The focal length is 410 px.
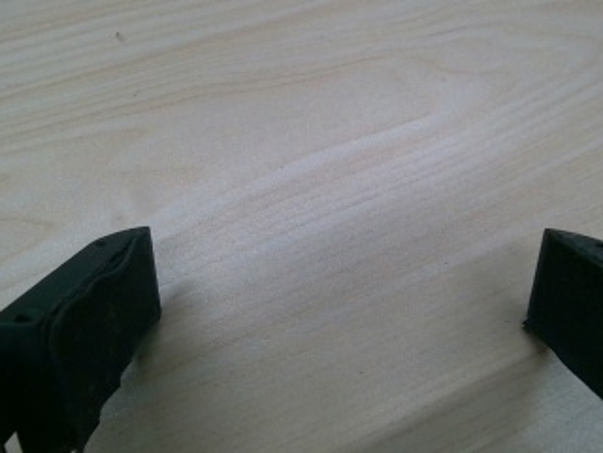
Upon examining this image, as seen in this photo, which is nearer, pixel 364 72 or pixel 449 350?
pixel 449 350

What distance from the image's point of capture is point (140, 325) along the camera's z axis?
84 mm

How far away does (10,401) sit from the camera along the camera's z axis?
6.1 cm

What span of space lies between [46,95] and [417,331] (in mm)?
139

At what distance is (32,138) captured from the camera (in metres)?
0.129

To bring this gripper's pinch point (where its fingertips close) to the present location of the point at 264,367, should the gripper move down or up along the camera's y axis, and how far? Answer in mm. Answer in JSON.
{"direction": "down", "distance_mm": 27}

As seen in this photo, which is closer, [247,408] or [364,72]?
[247,408]

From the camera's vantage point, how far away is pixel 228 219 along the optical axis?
0.383ft

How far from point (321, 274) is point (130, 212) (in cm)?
5.8

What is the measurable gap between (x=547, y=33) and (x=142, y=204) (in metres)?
0.151

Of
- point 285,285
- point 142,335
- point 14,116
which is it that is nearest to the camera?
point 142,335

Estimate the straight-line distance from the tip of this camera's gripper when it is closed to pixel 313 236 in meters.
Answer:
0.009

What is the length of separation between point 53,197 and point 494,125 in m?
0.136

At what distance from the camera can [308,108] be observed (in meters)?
0.133

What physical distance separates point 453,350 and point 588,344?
0.032m

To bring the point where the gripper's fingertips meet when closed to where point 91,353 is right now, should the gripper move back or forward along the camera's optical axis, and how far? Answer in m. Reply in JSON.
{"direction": "back", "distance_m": 0.045}

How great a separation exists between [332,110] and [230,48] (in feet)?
0.148

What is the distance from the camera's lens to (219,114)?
0.434 feet

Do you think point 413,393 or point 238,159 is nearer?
point 413,393

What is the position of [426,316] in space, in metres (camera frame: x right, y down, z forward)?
(0.032, 0.023, 0.105)

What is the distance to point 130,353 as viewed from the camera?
0.264 ft

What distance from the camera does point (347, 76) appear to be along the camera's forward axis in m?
0.138

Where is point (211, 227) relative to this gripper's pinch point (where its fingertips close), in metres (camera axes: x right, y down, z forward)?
(-0.036, -0.007, 0.002)

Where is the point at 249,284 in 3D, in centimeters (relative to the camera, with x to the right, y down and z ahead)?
(-1.4, 1.5, 10.9)

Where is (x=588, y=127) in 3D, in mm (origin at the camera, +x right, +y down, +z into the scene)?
(90, -31, 126)

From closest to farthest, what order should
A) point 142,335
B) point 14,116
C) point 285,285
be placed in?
point 142,335, point 285,285, point 14,116

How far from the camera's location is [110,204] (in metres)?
0.119
